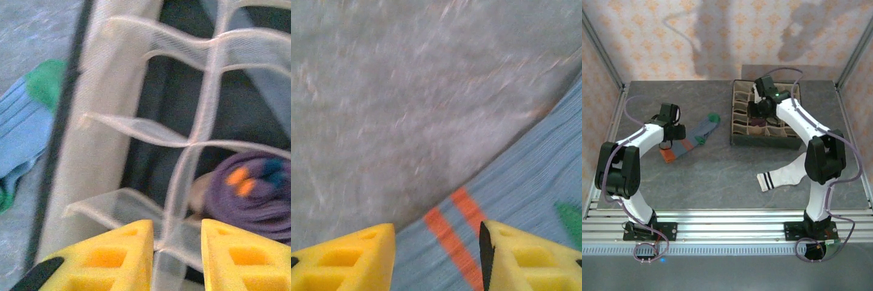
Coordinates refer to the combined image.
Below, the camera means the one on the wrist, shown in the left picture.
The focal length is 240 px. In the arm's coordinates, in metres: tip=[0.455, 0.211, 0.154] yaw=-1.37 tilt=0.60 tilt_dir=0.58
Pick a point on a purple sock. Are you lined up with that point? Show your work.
Purple sock: at (261, 197)
Where the gripper would land, going straight down: (212, 191)
Gap right in the picture ≈ 0.035 m
Gap up in the picture ≈ 0.008 m (as if seen from straight overhead; perspective puts the point's pixel below the landing spot)
Picture right, in the arm's axes = (cos(yaw), sin(yaw)) = (cos(-1.37), sin(-1.37)) = (0.199, -0.980)
Picture up, in the arm's axes = (-sin(yaw), cos(yaw)) = (0.980, 0.199)
Move = gap right * picture right + gap up * picture up = 0.035 * (0.199, -0.980) + 0.008 * (0.980, 0.199) = (0.015, -0.033) m
Target = tip + move = (0.455, 0.211) + (0.015, -0.033) = (0.470, 0.178) m
Length of the move = sqrt(0.015^2 + (-0.033)^2) = 0.036 m
Lined up (within 0.02 m)? 0.036 >= 0.02, so no
